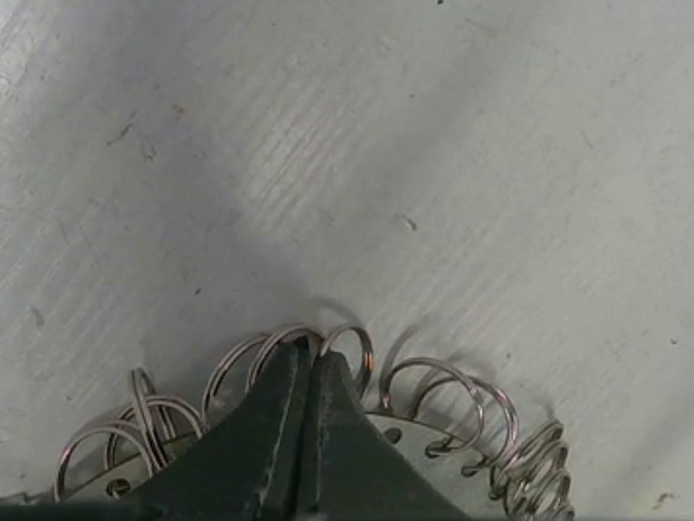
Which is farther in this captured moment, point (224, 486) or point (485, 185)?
point (485, 185)

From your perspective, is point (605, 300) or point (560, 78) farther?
point (605, 300)

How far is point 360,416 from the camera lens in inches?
4.18

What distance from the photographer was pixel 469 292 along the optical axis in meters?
0.162

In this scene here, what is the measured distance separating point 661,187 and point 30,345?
0.133 m

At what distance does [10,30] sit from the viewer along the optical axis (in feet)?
0.392

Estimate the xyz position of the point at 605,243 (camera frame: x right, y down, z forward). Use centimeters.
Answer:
(5.6, -0.4, 16.7)

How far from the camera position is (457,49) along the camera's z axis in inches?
5.55

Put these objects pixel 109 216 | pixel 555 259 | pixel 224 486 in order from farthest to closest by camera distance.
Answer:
pixel 555 259 > pixel 109 216 > pixel 224 486

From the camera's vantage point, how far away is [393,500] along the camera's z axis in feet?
0.255

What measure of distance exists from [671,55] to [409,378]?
8.5 centimetres

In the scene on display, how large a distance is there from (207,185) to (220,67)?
0.021 metres

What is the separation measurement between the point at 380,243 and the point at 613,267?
0.056 meters

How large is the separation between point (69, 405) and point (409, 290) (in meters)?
0.071

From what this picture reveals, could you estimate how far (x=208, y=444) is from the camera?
0.096 metres

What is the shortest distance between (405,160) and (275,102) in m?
0.028

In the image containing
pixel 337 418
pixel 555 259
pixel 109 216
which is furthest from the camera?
pixel 555 259

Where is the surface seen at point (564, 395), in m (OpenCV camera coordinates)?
(0.052, 0.032, 0.181)

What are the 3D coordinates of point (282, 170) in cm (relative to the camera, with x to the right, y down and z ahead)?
(-1.2, -1.6, 14.0)

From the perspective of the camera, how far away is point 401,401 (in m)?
0.167

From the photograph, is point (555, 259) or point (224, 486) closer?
point (224, 486)

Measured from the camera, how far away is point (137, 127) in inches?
5.13

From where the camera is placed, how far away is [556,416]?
7.18 inches
